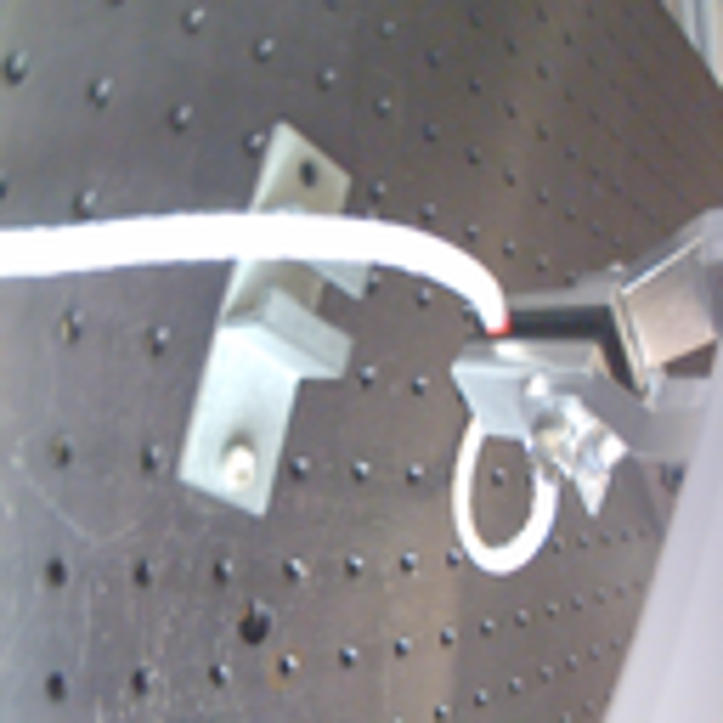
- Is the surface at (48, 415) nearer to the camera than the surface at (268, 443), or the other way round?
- The surface at (48, 415) is closer to the camera.
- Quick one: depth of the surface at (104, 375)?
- About 151 millimetres from the camera.
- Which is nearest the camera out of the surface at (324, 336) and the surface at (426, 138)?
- The surface at (324, 336), by the look of it.
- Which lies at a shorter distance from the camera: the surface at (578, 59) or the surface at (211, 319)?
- That would be the surface at (211, 319).
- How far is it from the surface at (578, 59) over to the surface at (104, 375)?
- Somewhere around 271 millimetres.
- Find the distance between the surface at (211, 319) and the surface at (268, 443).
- Approximately 33 millimetres.
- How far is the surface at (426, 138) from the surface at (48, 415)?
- I'd say 160 millimetres.
